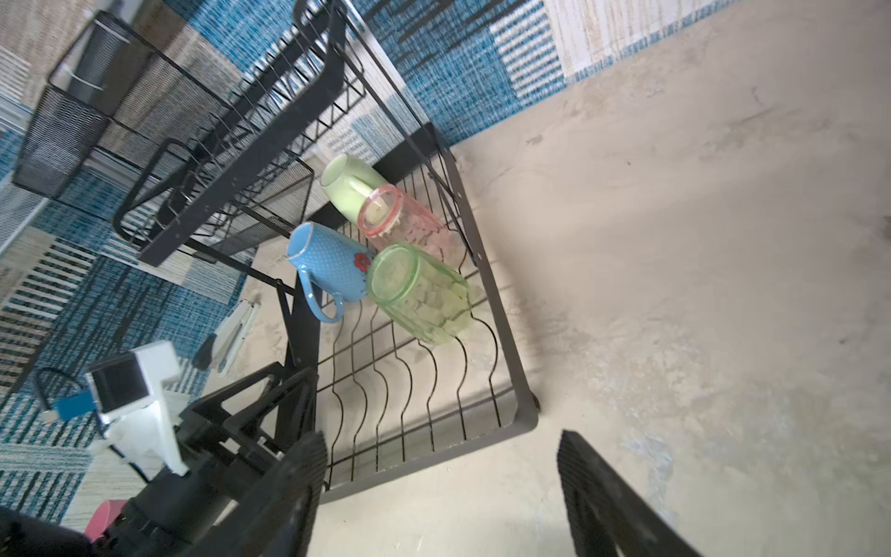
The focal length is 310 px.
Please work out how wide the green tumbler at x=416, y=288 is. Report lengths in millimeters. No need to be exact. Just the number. 72
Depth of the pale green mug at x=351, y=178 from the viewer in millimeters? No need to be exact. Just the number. 421
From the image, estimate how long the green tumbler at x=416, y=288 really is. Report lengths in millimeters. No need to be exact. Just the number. 120
